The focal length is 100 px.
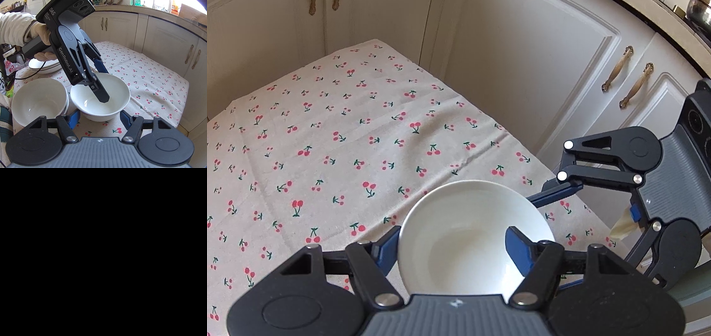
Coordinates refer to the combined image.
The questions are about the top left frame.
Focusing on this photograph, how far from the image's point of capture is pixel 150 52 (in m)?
0.617

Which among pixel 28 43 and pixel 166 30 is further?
pixel 166 30

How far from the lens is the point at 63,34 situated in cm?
9.9

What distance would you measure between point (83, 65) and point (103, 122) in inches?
4.73

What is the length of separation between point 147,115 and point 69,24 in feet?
0.781

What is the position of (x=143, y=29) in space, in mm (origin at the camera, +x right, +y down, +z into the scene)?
(322, -440, 559)

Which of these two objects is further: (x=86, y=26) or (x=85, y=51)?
(x=86, y=26)

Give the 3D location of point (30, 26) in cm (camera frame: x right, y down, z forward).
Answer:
(-15.0, -13.3, 13.4)

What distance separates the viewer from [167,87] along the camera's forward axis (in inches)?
10.31

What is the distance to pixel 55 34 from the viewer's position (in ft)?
0.312

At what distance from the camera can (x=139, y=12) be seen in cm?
47.0

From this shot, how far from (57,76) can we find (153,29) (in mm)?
667

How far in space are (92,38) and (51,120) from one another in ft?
3.942

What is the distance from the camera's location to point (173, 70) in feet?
1.728

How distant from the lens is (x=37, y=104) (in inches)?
6.97

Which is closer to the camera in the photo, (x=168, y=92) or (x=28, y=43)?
(x=28, y=43)

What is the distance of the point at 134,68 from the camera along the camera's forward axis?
0.341 metres
